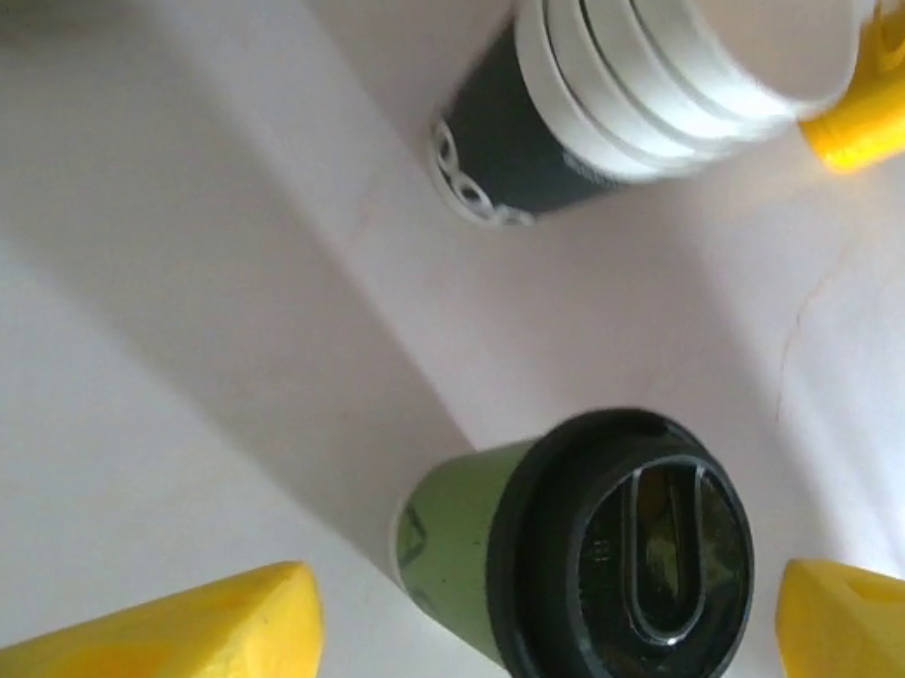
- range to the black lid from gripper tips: 9 cm
